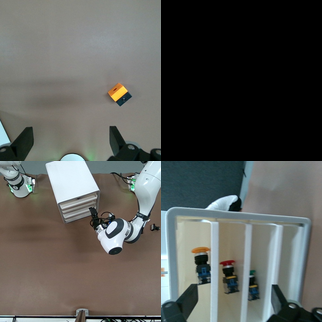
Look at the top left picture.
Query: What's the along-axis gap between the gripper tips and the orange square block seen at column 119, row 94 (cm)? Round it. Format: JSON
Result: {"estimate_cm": 40}
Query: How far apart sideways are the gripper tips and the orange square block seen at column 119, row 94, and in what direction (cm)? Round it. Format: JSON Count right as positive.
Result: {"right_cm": 19}
